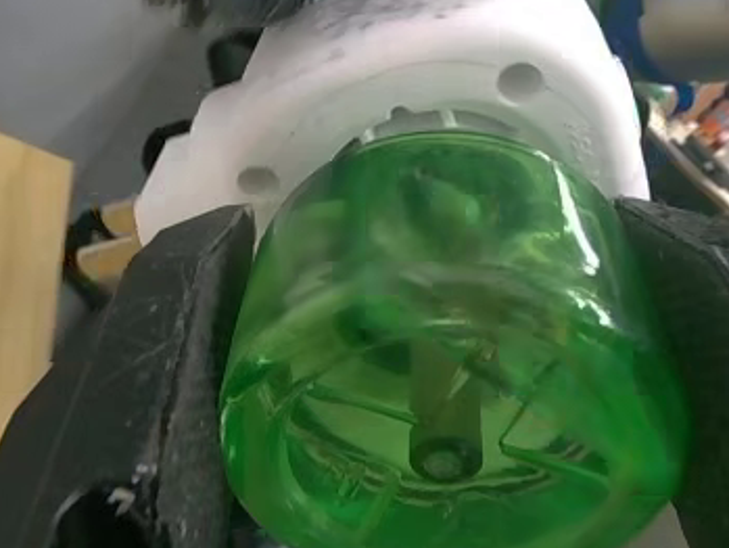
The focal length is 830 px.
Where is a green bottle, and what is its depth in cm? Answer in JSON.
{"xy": [456, 421], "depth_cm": 7.7}
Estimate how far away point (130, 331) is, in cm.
6.9
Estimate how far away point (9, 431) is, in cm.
6.3
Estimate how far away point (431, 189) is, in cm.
8.6
